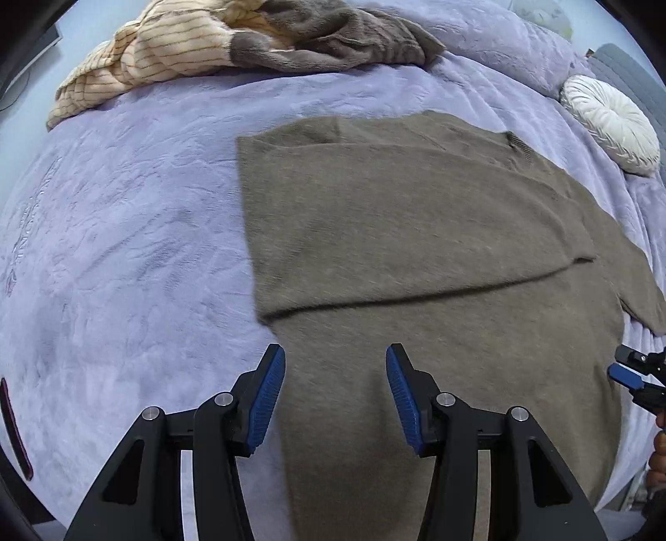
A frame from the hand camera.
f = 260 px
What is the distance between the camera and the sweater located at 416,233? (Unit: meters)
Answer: 0.18 meters
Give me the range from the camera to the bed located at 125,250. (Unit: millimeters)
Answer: 163 millimeters
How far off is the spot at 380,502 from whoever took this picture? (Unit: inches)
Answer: 5 inches
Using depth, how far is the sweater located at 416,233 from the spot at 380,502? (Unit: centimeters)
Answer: 19 centimeters
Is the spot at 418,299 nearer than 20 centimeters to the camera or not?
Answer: Yes
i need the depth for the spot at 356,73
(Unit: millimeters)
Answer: 250 millimeters
